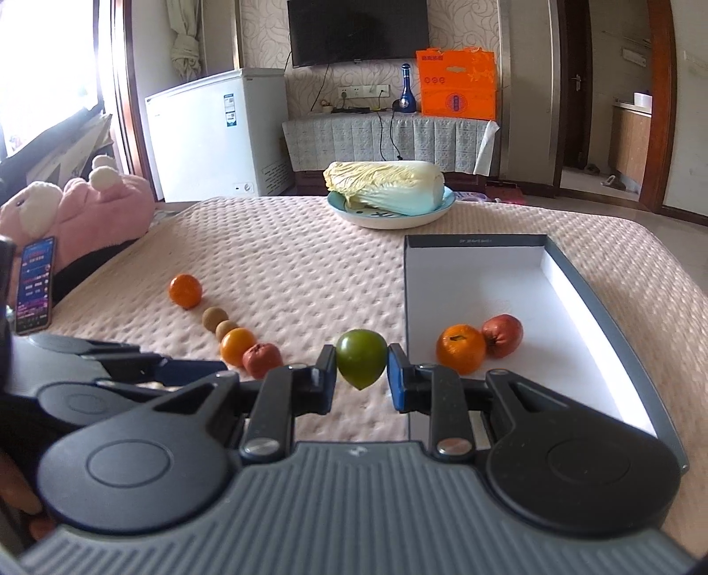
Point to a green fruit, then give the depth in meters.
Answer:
(361, 357), 0.135 meters

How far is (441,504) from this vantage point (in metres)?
0.04

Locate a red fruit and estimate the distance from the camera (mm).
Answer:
(502,335), 231 mm

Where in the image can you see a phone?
[36,285]

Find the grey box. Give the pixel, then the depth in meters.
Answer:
(589, 305), 0.244 meters

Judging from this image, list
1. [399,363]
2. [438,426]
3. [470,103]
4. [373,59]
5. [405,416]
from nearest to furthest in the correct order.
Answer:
[438,426] < [399,363] < [405,416] < [470,103] < [373,59]

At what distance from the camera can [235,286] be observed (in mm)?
370

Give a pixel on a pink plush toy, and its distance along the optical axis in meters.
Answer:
(89,212), 0.405 meters

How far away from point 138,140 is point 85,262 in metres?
2.02

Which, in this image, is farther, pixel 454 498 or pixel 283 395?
pixel 283 395

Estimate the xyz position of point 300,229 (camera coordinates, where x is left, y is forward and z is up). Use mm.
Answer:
(90, 497, 64)

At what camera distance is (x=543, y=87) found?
1.59 meters

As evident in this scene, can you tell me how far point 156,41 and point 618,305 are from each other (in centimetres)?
285.1

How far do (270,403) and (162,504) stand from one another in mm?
38

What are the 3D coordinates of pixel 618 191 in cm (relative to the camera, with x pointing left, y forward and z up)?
(-224.5, 212.3, 69.5)

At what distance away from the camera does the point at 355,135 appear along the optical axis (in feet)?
5.70

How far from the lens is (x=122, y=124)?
1729mm

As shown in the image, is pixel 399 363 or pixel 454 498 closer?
pixel 454 498

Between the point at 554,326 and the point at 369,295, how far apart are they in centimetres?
19.0

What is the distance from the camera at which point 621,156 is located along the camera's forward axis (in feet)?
7.53

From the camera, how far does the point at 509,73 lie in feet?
5.29

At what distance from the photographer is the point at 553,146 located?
1.76m
